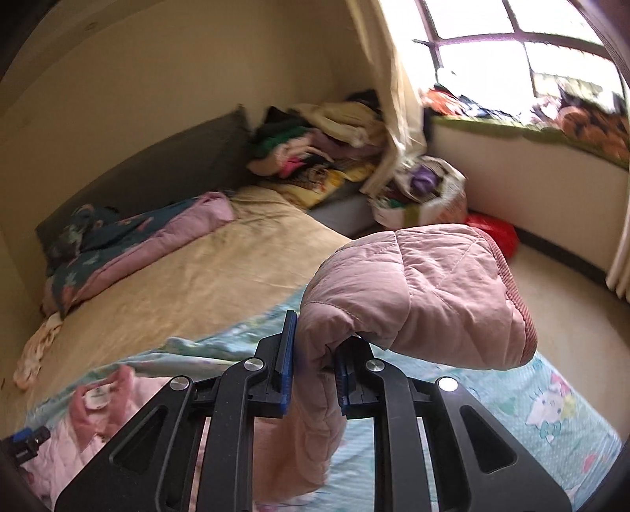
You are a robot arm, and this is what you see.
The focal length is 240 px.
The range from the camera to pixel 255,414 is 6.2 cm.
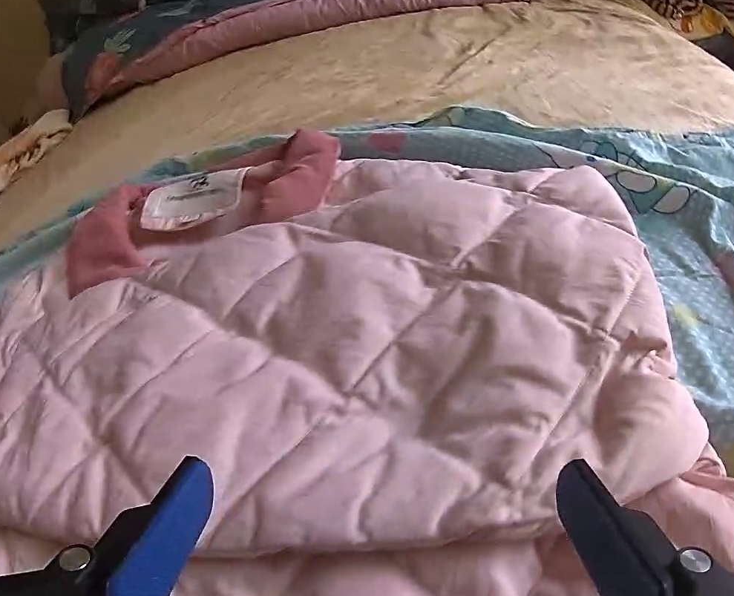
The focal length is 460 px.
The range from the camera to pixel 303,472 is 14.6 cm.
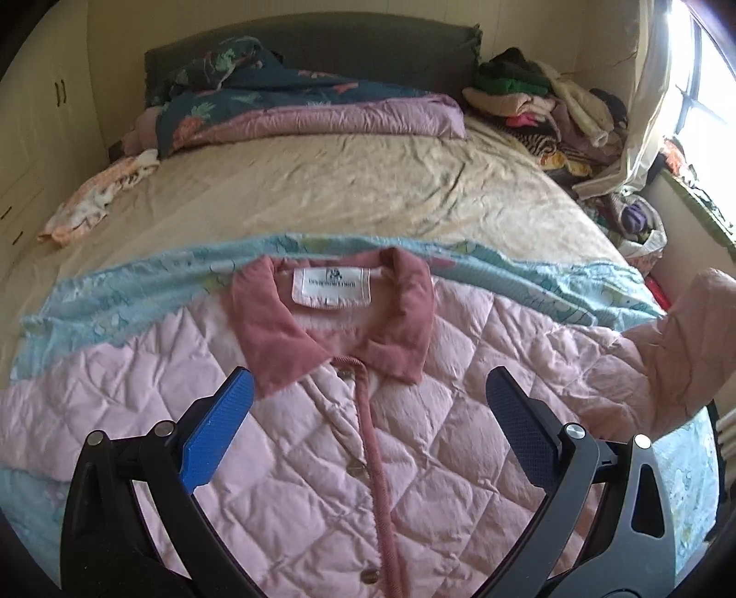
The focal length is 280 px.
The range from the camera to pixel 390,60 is 121.1 cm.
